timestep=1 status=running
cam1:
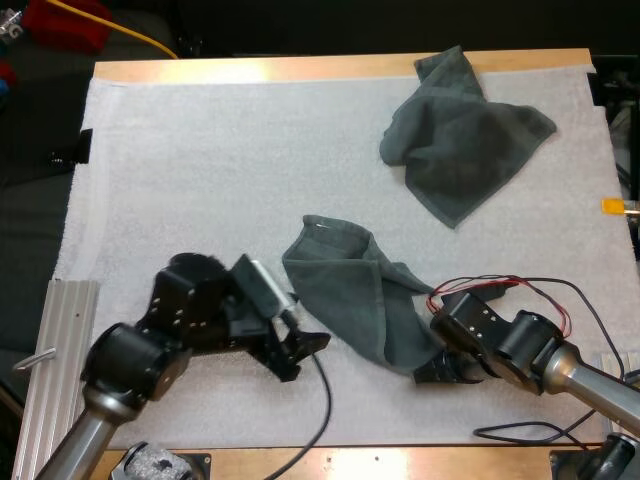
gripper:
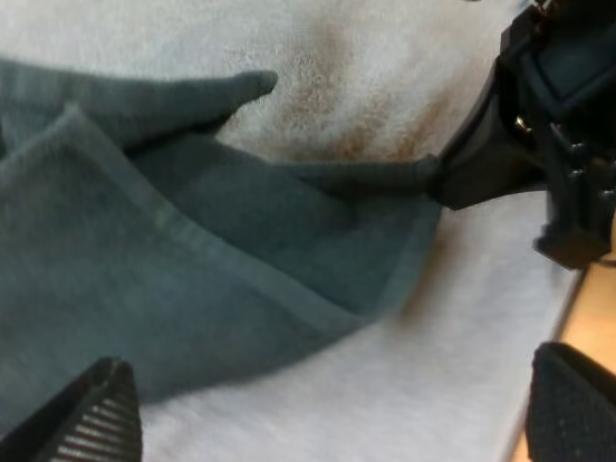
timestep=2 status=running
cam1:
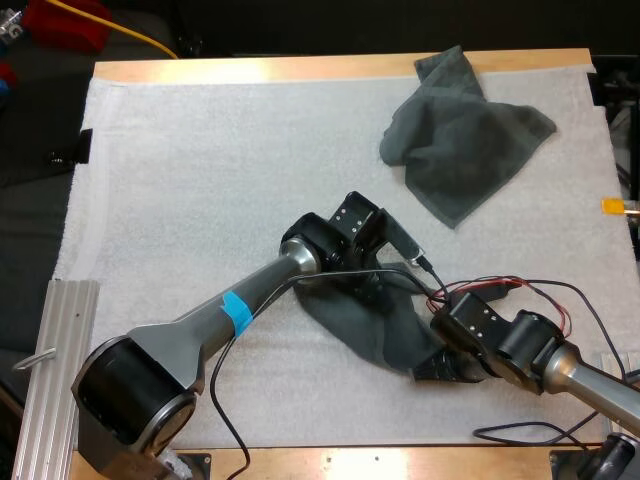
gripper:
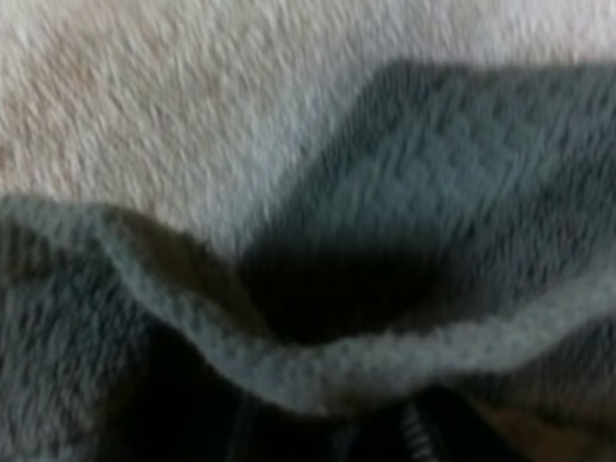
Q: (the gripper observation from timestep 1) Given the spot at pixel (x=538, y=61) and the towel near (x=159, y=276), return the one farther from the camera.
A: towel near (x=159, y=276)
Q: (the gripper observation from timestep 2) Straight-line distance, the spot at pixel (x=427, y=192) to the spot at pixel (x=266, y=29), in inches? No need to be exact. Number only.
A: 2
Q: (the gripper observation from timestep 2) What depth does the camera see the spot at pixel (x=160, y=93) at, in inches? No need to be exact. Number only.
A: 6
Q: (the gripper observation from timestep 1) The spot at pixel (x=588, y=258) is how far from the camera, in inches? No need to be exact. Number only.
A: 10
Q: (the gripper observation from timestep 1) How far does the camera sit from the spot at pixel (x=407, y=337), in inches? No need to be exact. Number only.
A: 14
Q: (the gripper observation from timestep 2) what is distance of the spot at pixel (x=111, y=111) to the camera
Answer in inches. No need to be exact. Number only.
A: 6
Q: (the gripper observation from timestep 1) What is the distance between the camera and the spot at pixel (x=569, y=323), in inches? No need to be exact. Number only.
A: 16
